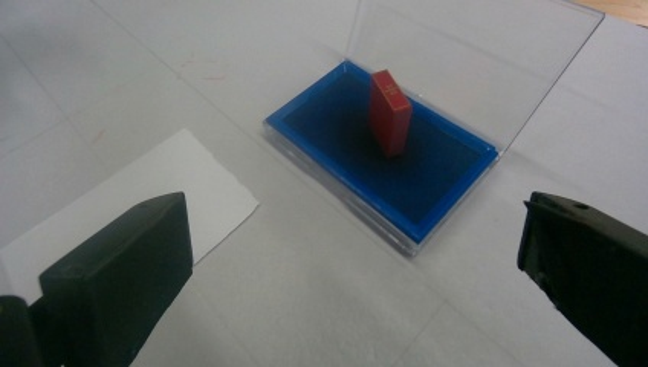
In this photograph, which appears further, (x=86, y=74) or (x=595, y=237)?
(x=86, y=74)

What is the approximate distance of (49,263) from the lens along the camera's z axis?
207 mm

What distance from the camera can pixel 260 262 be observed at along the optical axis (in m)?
0.197

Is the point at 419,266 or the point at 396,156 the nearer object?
the point at 419,266

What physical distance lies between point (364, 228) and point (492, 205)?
0.266 feet

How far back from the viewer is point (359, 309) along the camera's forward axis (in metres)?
0.179

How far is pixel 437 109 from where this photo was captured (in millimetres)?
249

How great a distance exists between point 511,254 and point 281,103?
19.0 centimetres

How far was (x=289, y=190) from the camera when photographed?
221 millimetres

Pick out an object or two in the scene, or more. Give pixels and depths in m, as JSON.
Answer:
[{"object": "shallow blue-rimmed case", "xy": [359, 190], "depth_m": 0.200}, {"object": "small red block", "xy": [390, 112], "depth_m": 0.181}]

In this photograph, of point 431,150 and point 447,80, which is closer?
point 431,150

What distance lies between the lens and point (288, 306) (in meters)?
0.183

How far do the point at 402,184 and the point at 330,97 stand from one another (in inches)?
3.40

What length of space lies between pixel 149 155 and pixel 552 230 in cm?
25.1

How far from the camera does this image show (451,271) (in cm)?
18.6

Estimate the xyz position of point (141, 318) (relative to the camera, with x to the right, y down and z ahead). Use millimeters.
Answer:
(-39, 29, 70)

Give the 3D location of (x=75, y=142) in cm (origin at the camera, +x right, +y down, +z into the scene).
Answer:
(-19.5, -3.1, 25.9)

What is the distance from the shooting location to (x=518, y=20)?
9.72 inches
